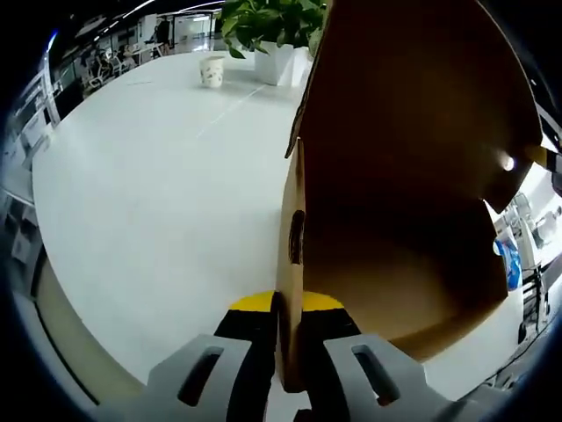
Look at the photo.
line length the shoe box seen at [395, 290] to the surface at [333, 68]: 21.1 cm
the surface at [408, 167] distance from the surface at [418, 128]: 4.4 cm
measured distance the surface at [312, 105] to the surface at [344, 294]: 16.3 cm
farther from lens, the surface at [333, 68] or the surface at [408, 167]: the surface at [408, 167]
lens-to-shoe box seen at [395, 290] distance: 16.1 cm
